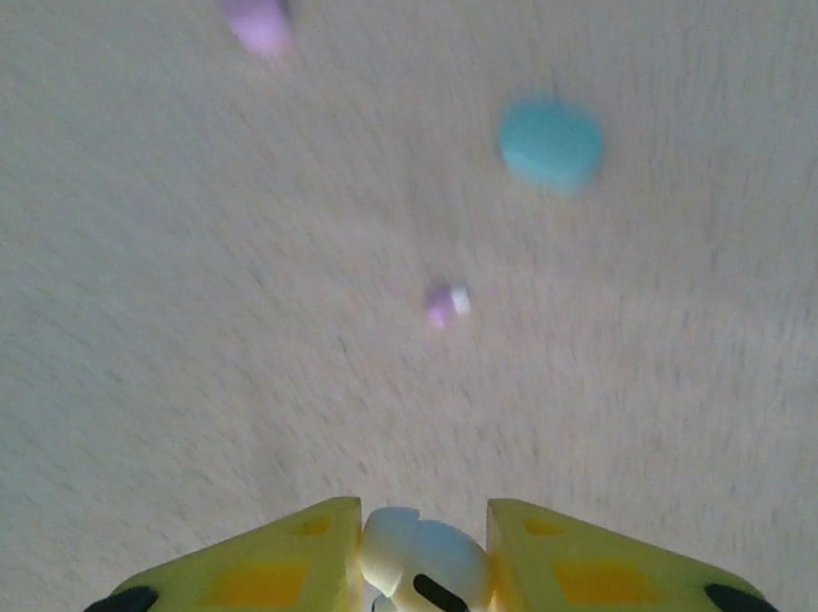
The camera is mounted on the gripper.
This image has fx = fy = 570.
### If only the left half of the picture were kept, would the light blue case near (550, 143) be cropped out? Return JSON.
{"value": "yes"}

### With x increasing rightward, is the step dx from the light blue case near (550, 143) to the image centre positive? Return JSON.
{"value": "no"}

### After a vertical flip of this frame, where would the purple case near (255, 5) appear: right or left? Return JSON.
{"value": "left"}

### Would the purple earbud near (445, 303) need a longer hook than the white earbud near (423, 570) to pull it in to the camera? Return JSON.
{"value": "yes"}

